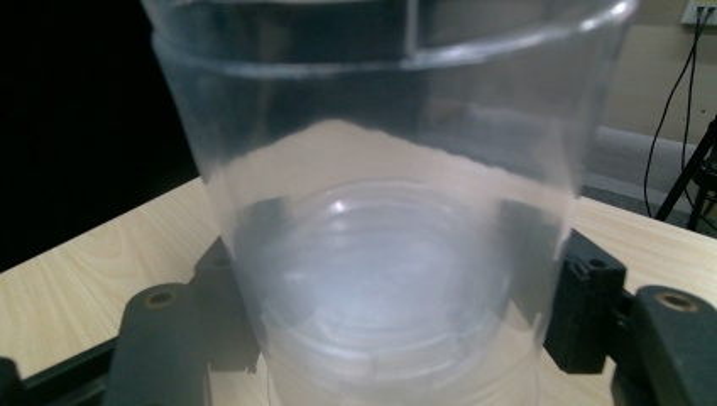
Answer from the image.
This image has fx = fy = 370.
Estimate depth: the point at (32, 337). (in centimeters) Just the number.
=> 29.0
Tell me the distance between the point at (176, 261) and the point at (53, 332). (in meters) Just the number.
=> 0.103
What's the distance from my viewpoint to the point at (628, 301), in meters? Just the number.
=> 0.071
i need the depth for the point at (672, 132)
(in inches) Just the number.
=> 48.0
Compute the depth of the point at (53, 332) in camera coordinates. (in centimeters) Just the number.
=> 29.2
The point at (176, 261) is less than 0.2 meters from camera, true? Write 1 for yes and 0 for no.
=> 0
